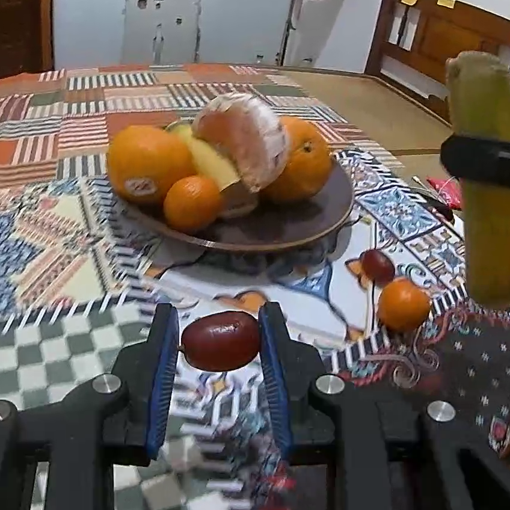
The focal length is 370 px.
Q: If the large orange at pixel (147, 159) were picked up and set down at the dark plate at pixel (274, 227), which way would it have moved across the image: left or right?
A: Right
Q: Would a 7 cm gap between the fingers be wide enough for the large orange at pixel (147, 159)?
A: Yes
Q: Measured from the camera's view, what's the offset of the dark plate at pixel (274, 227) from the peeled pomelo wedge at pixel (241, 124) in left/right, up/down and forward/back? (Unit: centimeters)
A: 2.4 cm right, 6.9 cm down, 1.8 cm forward
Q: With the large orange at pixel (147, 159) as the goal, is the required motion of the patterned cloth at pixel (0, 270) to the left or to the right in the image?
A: Right
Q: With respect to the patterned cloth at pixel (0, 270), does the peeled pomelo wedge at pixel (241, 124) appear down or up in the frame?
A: Up
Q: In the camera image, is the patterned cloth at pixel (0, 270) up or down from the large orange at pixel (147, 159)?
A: Down
